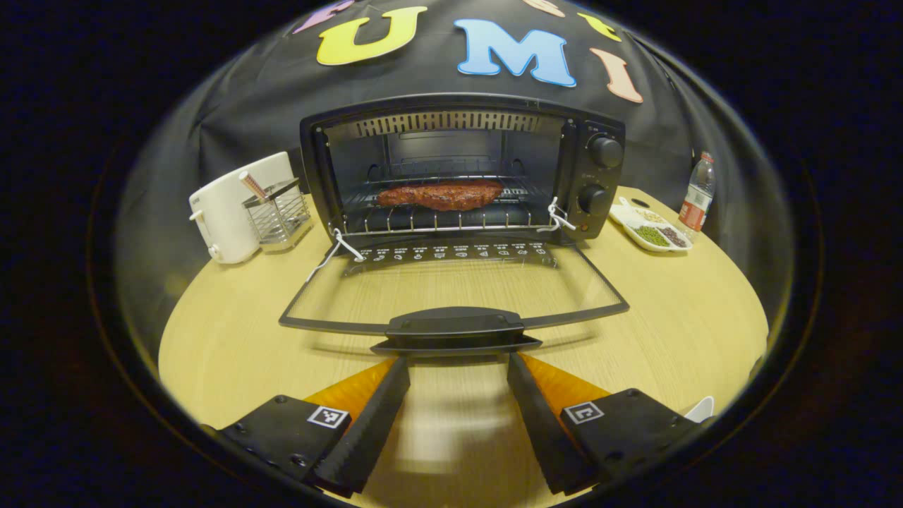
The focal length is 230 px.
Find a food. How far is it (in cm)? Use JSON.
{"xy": [441, 194], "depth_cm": 22.2}
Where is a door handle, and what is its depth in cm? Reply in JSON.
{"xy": [455, 328], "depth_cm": 13.8}
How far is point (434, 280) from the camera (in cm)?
24.0
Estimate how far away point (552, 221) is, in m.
0.252
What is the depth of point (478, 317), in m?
0.148
